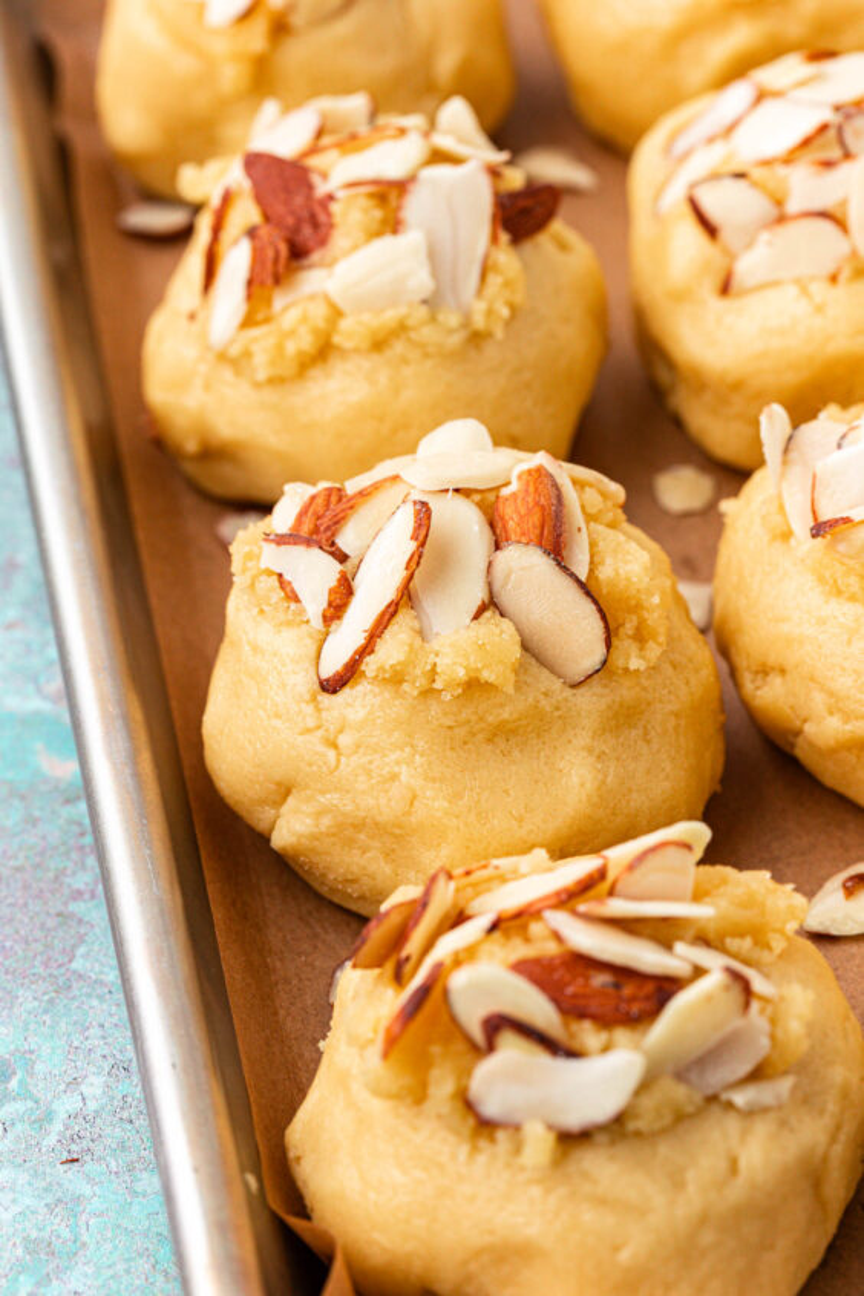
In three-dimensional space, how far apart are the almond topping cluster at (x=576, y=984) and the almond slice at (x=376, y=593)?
4.7 cm
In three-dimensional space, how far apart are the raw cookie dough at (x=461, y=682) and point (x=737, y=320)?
6.8 cm
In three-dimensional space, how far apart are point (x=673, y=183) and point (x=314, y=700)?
8.7 cm
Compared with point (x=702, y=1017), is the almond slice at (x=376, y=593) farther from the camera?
yes
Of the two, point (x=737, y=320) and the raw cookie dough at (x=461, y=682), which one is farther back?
point (x=737, y=320)
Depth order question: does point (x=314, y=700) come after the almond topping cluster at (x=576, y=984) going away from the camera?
yes
